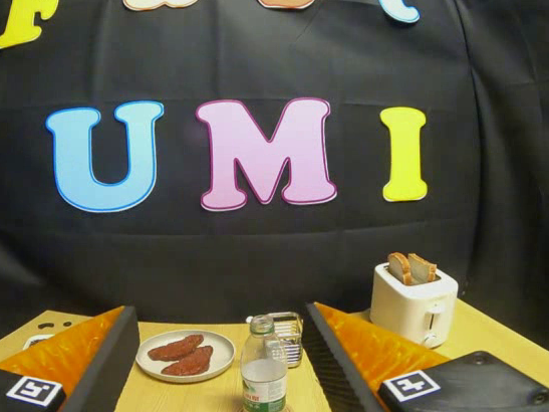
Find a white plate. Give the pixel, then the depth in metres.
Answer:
(186, 356), 0.572 metres

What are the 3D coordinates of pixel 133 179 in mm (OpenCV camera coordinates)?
(-341, -71, 747)

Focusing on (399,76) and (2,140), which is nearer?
(2,140)

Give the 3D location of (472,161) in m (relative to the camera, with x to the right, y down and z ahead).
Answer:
(0.668, -0.149, 0.952)

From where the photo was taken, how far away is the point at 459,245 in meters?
0.970

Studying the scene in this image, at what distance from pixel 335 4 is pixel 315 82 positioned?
331 mm

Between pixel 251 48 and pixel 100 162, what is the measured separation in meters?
0.521

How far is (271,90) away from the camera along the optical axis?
79.5 cm

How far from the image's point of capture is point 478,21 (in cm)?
86.2

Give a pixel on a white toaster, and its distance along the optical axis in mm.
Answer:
(415, 301), 526 mm

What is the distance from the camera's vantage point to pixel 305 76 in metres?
0.811

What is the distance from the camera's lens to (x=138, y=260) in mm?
771

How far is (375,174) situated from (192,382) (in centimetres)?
72.0

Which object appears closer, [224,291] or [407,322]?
[407,322]

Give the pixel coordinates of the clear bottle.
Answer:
(264, 370)

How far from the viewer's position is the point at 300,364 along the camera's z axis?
554mm

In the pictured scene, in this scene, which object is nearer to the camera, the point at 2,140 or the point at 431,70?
the point at 2,140

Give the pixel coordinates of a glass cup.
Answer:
(288,334)

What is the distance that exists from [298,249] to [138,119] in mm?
555

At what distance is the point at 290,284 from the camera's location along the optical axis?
33.36 inches

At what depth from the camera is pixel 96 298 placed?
764 mm
